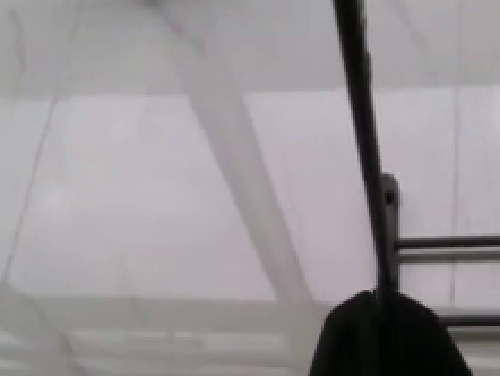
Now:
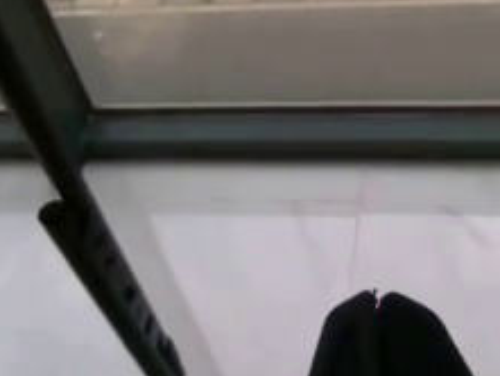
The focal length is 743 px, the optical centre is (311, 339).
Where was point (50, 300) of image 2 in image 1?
[157, 101]
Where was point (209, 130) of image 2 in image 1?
out of view
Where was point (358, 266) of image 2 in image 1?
[465, 52]
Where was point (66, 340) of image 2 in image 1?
[179, 138]
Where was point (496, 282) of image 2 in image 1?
out of view
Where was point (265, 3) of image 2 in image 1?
out of view
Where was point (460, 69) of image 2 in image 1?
out of view
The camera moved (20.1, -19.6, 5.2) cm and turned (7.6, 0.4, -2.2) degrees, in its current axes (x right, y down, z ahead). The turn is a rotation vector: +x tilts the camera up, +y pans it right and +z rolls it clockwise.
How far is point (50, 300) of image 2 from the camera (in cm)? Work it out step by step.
In image 1: (157, 101)
Lens distortion: small
Corrected for the turn = (157, 101) rotated by (-7.6, -0.4, 2.2) degrees = (164, 200)
Shift in x = 164 - 50 = 114 px
Pixels from centre = 164 - 311 = -147 px
Depth = (focal length * move right - pixels from centre * move ahead) / shift = (743 * 20.1 - (-147) * 5.2) / 114 = (14934.3 - (-764.4)) / 114 = 15698.7 / 114 = 137.7 cm
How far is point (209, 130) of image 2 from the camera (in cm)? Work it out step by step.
In image 1: out of view, so can't triangulate
Depth ~ 148.7 cm
